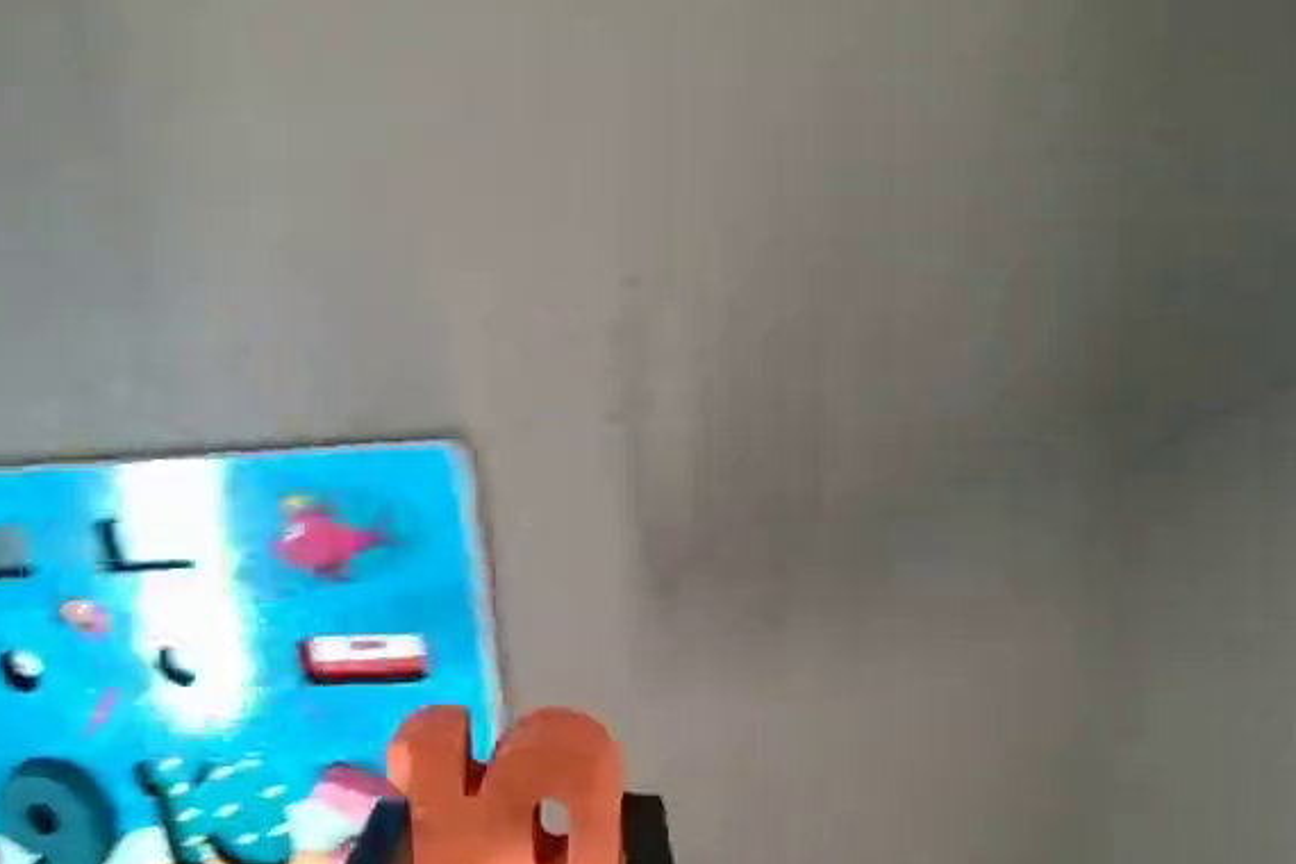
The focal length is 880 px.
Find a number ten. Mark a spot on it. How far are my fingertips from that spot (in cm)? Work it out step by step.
Where the fingertips would meet: at (523, 835), depth ≈ 15.6 cm
Number ten: at (505, 819), depth ≈ 14.3 cm
Forward = object depth - fingertip depth = 14.3 - 15.6 = -1.3 cm
Right of the fingertips ≈ -0.2 cm
Down from the fingertips ≈ -0.7 cm
Distance = √(forward² + right² + down²) = √((-1.3)² + (-0.2)² + (-0.7)²) = 1.5 cm
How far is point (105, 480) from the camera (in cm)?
20.7
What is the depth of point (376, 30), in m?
0.18
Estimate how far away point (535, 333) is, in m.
0.19
